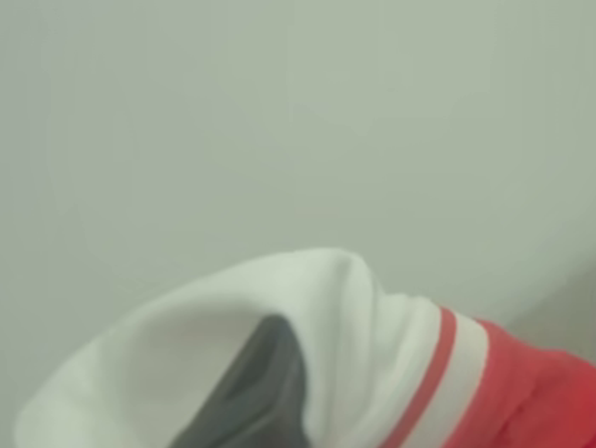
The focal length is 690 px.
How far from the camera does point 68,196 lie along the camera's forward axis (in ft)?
1.941

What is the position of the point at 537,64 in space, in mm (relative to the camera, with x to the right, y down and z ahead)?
(272, -185, 759)

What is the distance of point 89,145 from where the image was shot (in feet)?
1.933

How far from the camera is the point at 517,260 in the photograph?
82.1cm

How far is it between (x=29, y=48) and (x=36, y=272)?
0.167 meters

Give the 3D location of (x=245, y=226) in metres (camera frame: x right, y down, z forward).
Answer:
(-0.043, 0.002, 0.660)

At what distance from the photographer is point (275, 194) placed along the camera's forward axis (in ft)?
2.182

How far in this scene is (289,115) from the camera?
65.4 cm

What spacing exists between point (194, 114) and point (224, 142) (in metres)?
0.034

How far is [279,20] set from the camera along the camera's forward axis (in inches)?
24.81

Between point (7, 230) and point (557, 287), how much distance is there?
0.618 metres

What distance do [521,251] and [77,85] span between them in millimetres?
516

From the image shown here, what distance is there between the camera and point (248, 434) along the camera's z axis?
84mm

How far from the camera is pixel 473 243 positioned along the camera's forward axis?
30.88 inches

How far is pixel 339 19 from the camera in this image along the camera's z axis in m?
0.653

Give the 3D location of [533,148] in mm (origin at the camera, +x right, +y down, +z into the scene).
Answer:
(277, -92, 787)
